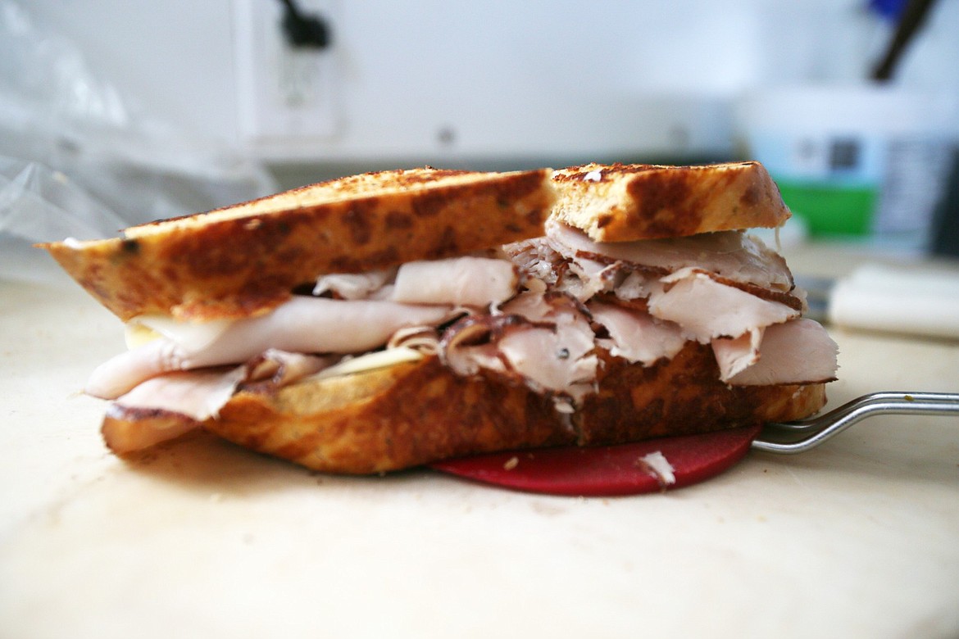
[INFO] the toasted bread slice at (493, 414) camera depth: 197 mm
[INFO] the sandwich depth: 199 mm
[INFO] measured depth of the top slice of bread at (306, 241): 192 mm
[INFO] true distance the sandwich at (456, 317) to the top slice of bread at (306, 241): 32 mm
